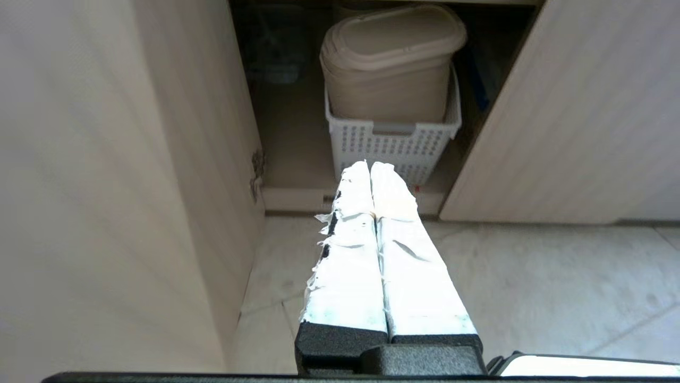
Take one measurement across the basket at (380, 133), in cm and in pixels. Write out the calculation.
Actual size ≈ 25.2 cm
Endpoints: (331, 142), (461, 121)
Size in pixels = √((461 - 331)² + (142 - 121)²) = 132 px
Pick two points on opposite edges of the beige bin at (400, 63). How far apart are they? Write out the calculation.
Actual size ≈ 22.4 cm
Endpoints: (321, 63), (449, 63)
Size in pixels = 449 - 321 = 128 px
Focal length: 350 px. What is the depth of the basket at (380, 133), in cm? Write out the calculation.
Depth = focal length × actual size / size in pixels = 350 × 25.2 / 132 = 66.8 cm
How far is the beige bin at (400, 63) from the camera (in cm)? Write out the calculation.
Depth = focal length × actual size / size in pixels = 350 × 22.4 / 128 = 61.2 cm
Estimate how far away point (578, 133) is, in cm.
55.5
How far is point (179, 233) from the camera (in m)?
0.412
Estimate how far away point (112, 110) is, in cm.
28.6
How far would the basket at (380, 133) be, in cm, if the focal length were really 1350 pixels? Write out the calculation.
Depth = focal length × actual size / size in pixels = 1350 × 25.2 / 132 = 257.7 cm
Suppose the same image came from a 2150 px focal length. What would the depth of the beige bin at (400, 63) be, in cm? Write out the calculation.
Depth = focal length × actual size / size in pixels = 2150 × 22.4 / 128 = 376.2 cm
